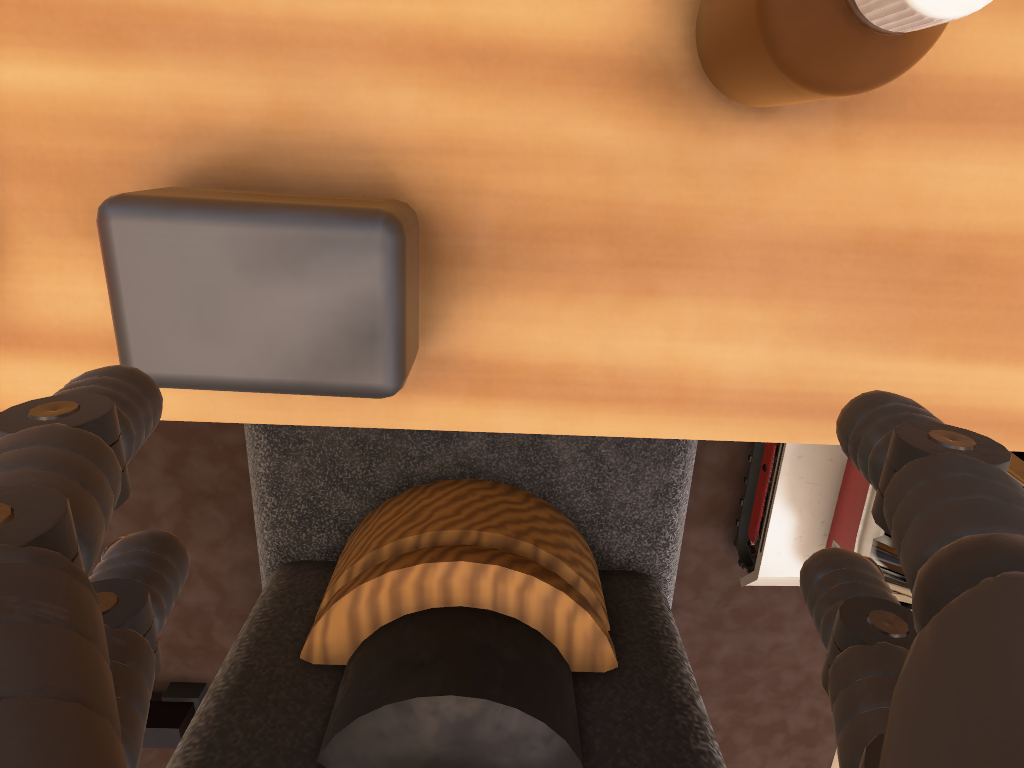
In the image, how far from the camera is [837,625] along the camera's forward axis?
0.390ft

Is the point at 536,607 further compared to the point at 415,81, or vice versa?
the point at 536,607

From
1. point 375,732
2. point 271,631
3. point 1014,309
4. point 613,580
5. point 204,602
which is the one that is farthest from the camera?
point 204,602

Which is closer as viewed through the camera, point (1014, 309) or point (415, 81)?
point (415, 81)

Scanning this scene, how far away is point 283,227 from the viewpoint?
0.603 feet

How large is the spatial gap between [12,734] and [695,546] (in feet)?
3.981

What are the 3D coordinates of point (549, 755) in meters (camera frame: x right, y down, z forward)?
(0.040, 0.400, 0.695)

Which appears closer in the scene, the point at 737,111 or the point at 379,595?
the point at 737,111

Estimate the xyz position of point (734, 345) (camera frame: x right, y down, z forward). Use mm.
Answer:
(84, -15, 244)

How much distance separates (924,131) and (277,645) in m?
0.908

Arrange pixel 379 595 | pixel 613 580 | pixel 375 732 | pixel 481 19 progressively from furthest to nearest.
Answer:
1. pixel 613 580
2. pixel 379 595
3. pixel 375 732
4. pixel 481 19

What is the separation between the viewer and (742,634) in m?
1.241

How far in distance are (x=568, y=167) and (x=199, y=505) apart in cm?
111.2

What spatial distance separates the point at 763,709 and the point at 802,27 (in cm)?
144.6

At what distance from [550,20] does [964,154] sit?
14.8cm

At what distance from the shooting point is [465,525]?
2.869ft

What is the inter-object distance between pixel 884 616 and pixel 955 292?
171mm

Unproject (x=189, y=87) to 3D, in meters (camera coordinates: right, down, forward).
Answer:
(-0.106, -0.097, 0.211)

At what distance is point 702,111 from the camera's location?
0.215 metres

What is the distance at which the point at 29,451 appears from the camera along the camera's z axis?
86mm

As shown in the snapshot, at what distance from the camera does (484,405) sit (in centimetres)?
25.2

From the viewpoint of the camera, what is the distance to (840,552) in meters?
0.138

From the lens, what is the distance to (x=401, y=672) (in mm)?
722
